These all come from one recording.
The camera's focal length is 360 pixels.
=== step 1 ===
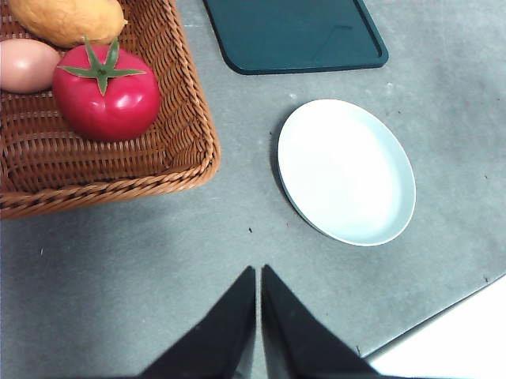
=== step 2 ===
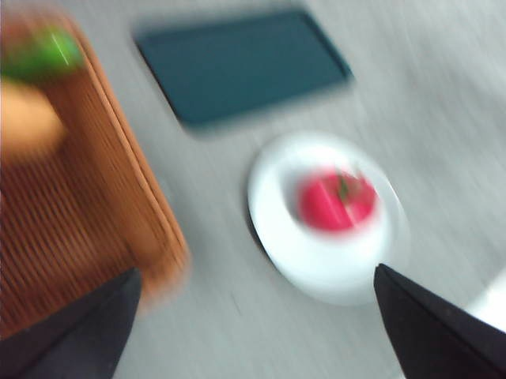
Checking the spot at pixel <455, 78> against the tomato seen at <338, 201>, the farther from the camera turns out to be the spot at pixel <455, 78>.
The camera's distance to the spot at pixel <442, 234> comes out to 457 millimetres.
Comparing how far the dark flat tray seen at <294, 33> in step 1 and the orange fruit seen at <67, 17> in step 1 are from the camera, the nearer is the orange fruit.
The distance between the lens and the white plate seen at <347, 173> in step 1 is 438 millimetres.
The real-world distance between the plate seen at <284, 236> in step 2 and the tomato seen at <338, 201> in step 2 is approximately 70 millimetres.
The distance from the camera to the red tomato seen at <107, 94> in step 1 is 278 millimetres.
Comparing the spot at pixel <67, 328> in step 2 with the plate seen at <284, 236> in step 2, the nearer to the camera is the spot at pixel <67, 328> in step 2.
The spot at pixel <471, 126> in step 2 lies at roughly 566 millimetres from the camera.
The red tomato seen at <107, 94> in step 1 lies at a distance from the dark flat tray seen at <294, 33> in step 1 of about 311 millimetres.
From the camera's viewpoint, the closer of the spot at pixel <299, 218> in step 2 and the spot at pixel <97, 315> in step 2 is the spot at pixel <97, 315> in step 2.
